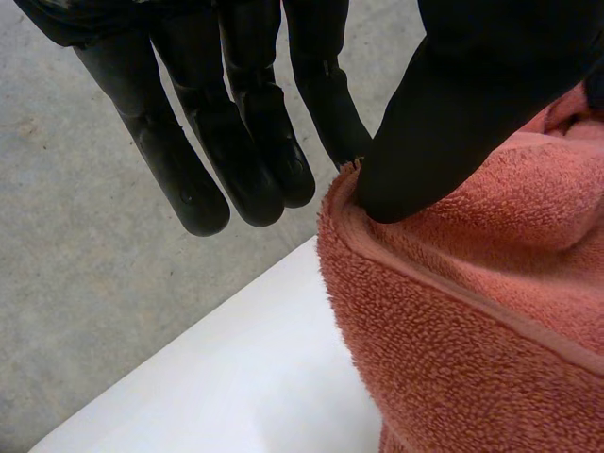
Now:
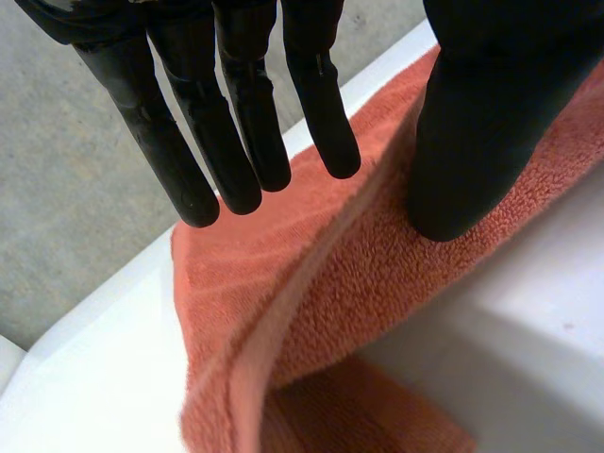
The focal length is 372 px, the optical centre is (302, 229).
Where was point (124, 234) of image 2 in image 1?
[127, 346]
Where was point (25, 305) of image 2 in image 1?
[22, 414]
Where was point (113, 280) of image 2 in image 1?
[112, 394]
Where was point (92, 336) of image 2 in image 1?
out of view
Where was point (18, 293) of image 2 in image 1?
[18, 403]
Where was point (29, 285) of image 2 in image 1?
[31, 394]
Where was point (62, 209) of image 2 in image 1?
[75, 322]
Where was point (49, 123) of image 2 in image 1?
[76, 246]
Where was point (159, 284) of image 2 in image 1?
[156, 418]
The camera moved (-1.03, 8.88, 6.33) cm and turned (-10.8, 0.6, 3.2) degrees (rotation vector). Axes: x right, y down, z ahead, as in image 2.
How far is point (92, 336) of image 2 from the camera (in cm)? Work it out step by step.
Match in image 1: out of view, so can't triangulate
Estimated depth ≈ 41.8 cm
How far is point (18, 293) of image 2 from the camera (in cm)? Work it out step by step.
Match in image 1: (18, 403)
Lens distortion: small
Corrected for the turn = (18, 403) rotated by (10.8, -0.6, -3.2) degrees = (39, 339)
Parallax in y = 339 - 293 = 46 px
Pixels from centre = 339 - 229 = 110 px
Depth = (focal length × move down - pixels from centre × move ahead) / parallax = (372 × 8.88 - 110 × 6.33) / 46 = (3303.36 - 696.3) / 46 = 2607.06 / 46 = 56.7 cm
